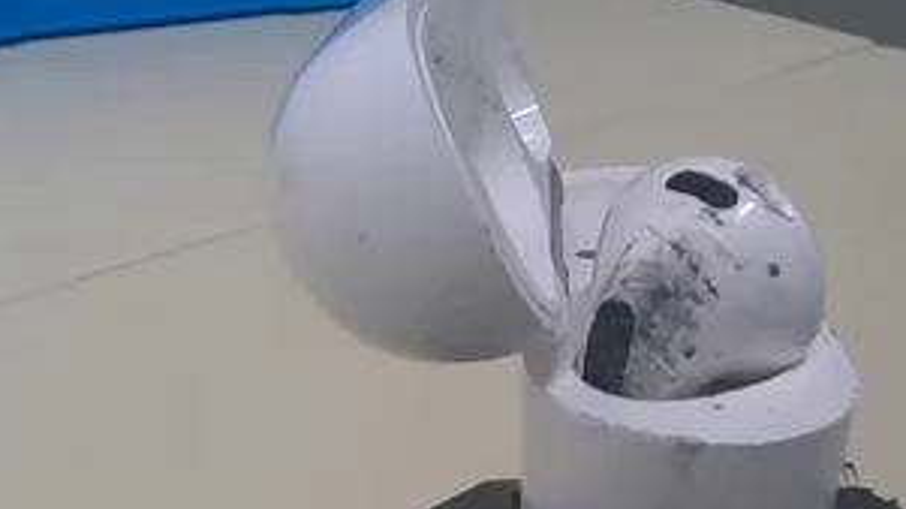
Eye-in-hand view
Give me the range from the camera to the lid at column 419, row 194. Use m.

0.064m

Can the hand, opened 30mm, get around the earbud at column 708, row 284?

Yes

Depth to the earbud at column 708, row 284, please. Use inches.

2.6in

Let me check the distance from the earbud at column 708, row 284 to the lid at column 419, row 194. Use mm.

17mm

